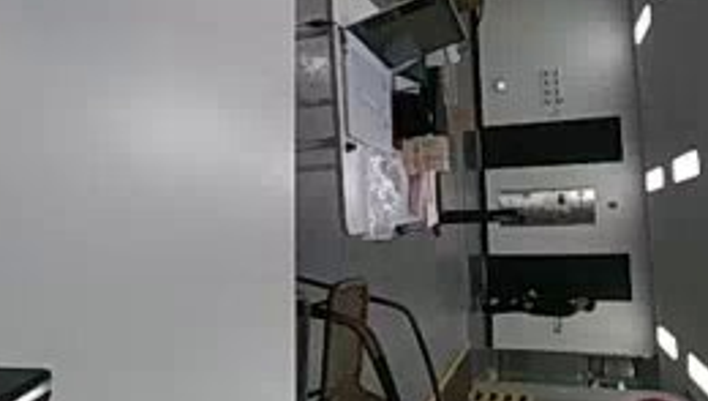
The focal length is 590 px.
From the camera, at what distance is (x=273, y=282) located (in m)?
0.66

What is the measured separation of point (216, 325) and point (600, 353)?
32.018 ft

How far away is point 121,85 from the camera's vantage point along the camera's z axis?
422 mm

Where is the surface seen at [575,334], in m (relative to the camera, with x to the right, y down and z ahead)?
(3.374, 2.034, 9.307)

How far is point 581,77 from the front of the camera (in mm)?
8791

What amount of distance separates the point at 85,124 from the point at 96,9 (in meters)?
0.08

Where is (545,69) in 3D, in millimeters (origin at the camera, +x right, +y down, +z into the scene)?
(2857, -1966, 8906)

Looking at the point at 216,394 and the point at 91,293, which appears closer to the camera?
the point at 91,293

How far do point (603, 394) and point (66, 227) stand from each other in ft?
27.65

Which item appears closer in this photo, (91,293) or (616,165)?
(91,293)

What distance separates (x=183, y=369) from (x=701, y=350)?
760.8 cm

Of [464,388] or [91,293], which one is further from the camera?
[464,388]

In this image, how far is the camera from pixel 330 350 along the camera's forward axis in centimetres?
188.9

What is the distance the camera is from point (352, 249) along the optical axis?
3.97 m

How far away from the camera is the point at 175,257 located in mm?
486

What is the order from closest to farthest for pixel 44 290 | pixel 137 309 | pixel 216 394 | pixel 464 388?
pixel 44 290 → pixel 137 309 → pixel 216 394 → pixel 464 388

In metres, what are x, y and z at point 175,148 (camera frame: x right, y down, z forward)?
(-0.151, -0.044, 0.490)

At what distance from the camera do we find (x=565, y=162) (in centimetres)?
900.1

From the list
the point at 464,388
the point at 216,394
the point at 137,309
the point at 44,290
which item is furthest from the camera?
the point at 464,388

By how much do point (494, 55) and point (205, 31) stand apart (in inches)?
356.78

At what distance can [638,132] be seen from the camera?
867.4cm

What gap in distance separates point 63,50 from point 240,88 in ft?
0.82

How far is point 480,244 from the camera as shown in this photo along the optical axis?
370.96 inches
